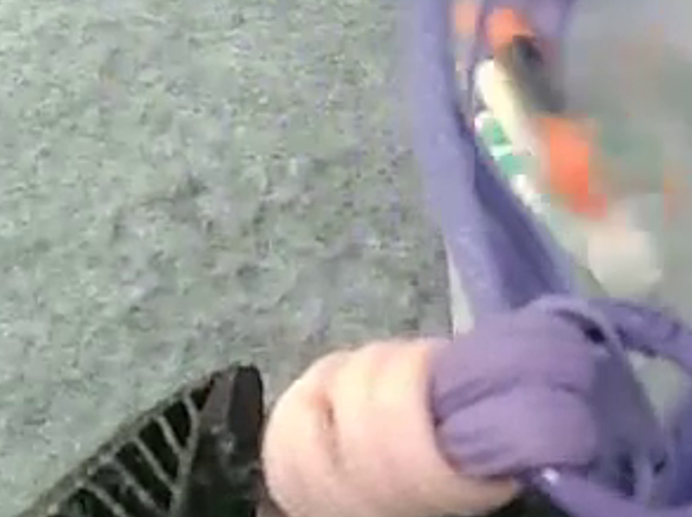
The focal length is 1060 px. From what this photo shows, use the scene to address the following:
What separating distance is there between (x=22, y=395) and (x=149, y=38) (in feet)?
0.499

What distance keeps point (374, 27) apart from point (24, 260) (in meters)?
0.146

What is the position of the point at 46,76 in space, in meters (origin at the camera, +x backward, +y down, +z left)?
(-0.400, -0.068, 0.112)

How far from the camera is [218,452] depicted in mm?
118

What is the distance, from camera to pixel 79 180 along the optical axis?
364 millimetres

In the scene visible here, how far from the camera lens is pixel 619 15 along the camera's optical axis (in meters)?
0.362

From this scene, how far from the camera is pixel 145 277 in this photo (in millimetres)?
333

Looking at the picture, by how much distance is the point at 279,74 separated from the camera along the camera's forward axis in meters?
0.378

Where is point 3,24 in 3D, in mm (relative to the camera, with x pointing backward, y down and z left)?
(-425, -92, 135)

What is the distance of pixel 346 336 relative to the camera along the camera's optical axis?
0.305 metres

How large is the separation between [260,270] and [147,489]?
21.6 cm

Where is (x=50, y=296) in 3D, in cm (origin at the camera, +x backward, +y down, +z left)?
(-33.6, 1.2, 9.2)

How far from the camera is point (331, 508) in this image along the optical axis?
0.106 metres

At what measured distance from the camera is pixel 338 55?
1.241 feet

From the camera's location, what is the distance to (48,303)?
334mm

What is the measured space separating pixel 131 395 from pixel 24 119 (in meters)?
0.132
